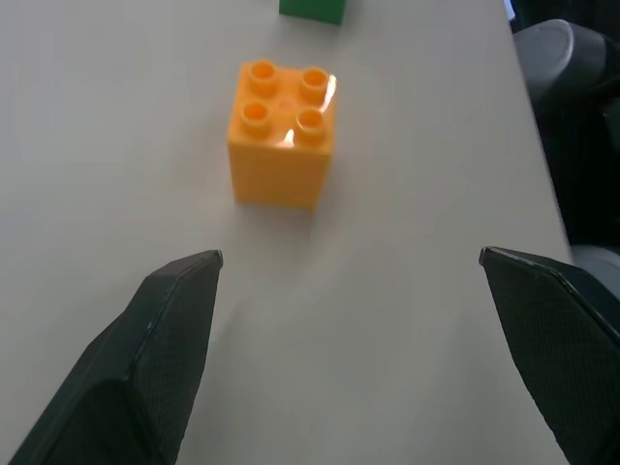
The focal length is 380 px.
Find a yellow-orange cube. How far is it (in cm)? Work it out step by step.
Location: (283, 118)
Edge pixels: (272, 203), (289, 68)
Size in the image = √((289 − 272)² + (203 − 68)²) = 136 px
Real size ≈ 4.3 cm
Depth = focal length × real size / size in the image = 380 × 4.3 / 136 = 12.0 cm
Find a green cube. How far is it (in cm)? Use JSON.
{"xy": [332, 15], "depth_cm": 17.9}
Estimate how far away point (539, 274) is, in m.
0.071
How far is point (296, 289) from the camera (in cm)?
12.3
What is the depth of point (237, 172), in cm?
11.7
